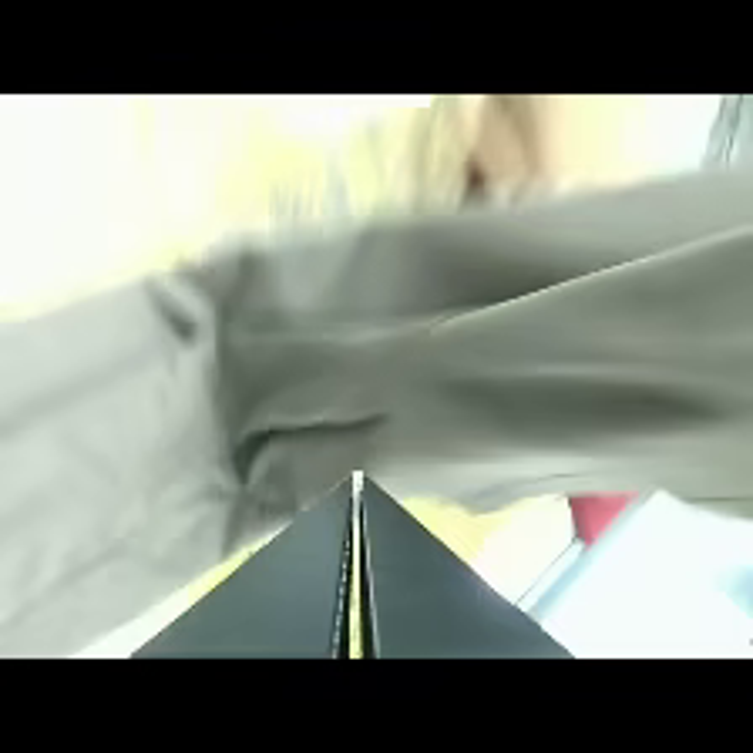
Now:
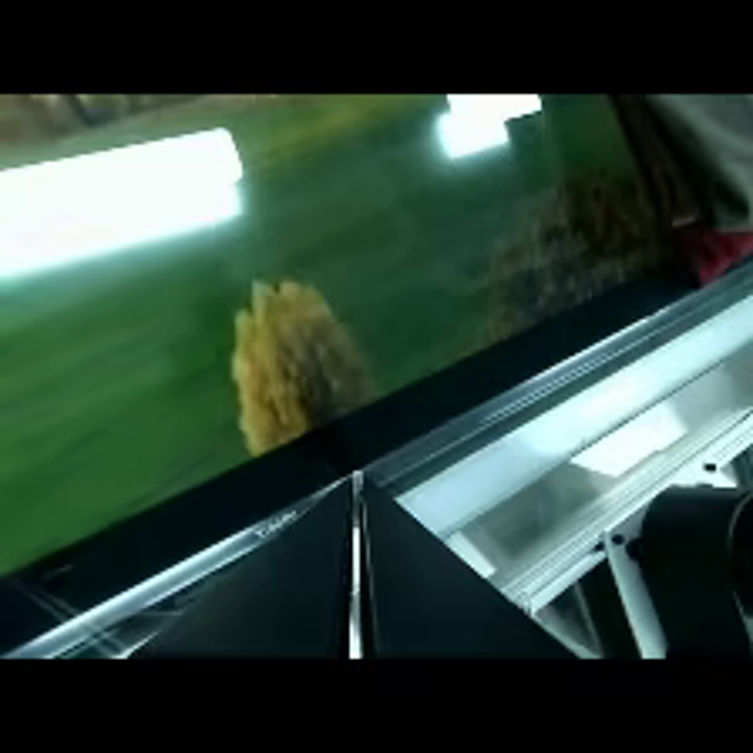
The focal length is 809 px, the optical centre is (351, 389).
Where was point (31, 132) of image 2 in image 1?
out of view
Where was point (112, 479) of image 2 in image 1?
out of view
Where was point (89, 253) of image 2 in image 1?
out of view
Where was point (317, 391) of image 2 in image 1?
out of view
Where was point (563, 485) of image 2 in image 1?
out of view
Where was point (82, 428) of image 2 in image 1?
out of view
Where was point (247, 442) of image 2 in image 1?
out of view
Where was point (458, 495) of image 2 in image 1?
out of view
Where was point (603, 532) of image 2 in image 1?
out of view
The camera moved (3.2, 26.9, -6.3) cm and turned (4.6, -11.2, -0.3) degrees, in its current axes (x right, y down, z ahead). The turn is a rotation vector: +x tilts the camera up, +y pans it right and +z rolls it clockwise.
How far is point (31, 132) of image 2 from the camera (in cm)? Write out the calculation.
Match in image 1: out of view, so can't triangulate
Estimated depth ≈ 40.9 cm
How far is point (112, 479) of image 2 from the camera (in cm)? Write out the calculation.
Match in image 1: out of view, so can't triangulate
Estimated depth ≈ 41.9 cm
